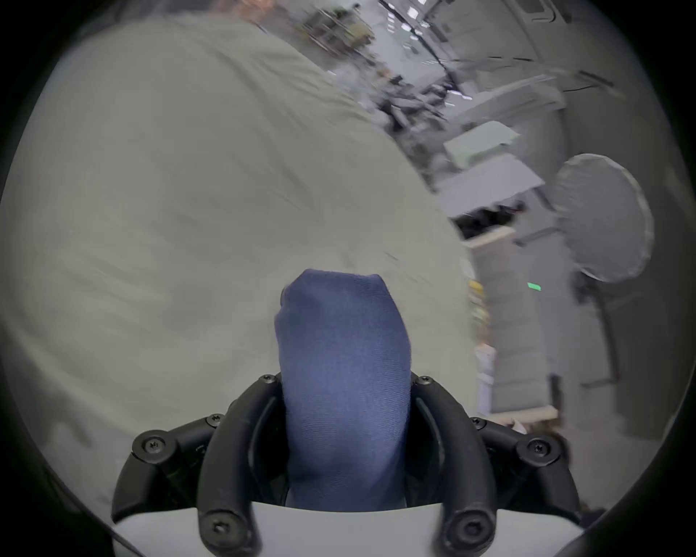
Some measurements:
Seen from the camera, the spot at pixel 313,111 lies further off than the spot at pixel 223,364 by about 29 centimetres.
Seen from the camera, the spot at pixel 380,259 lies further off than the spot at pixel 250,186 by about 19 centimetres.
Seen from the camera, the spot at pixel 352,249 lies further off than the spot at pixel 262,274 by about 15 centimetres.
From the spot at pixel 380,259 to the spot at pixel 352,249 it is 9 centimetres.
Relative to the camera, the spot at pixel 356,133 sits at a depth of 64 centimetres.
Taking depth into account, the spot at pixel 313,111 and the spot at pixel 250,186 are 42 centimetres apart.
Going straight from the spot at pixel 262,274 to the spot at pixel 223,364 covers 13 centimetres.
